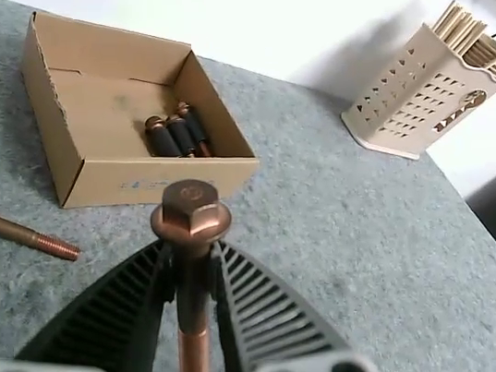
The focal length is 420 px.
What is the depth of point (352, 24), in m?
0.563
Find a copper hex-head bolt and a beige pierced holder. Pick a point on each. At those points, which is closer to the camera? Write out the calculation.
Copper hex-head bolt: at (192, 223), depth ≈ 10.1 cm
Beige pierced holder: at (414, 99), depth ≈ 53.6 cm
Compare the depths: 10.1 < 53.6
Answer: copper hex-head bolt
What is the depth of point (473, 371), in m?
0.380
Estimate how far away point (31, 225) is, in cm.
26.3
